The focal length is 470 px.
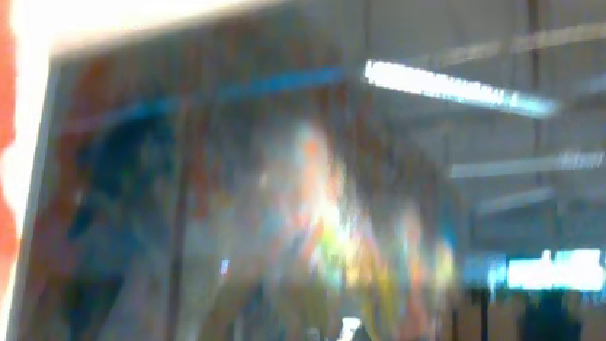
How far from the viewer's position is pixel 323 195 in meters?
1.946

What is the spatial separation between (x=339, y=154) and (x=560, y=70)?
1018 mm

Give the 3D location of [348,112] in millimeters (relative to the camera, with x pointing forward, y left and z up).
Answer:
(2139, -207, 259)

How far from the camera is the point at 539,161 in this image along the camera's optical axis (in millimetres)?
2323

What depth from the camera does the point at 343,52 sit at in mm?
2057

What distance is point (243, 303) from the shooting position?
1.563 meters

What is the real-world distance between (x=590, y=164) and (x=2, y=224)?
241.0 cm

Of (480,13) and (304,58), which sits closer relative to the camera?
(480,13)

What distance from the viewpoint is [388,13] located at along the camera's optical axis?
1885 mm

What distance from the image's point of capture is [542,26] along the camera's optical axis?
72.70 inches

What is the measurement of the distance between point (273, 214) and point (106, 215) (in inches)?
24.17

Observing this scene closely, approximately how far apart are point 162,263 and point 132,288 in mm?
114

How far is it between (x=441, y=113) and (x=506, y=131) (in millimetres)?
337

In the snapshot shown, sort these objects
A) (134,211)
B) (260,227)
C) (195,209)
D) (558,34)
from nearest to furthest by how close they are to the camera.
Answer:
(134,211) → (195,209) → (260,227) → (558,34)

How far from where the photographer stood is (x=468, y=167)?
7.980 feet

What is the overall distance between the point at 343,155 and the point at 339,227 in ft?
1.044

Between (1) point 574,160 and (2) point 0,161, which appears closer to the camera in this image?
(2) point 0,161

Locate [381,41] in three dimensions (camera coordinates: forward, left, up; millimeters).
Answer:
(1995, -332, 539)

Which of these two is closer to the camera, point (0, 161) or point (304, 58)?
point (0, 161)

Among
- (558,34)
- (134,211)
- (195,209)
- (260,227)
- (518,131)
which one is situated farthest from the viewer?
(518,131)

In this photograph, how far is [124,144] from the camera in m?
1.411

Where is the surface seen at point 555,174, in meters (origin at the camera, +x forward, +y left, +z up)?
(2.324, -1.281, -0.023)

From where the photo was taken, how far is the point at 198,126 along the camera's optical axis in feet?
5.285
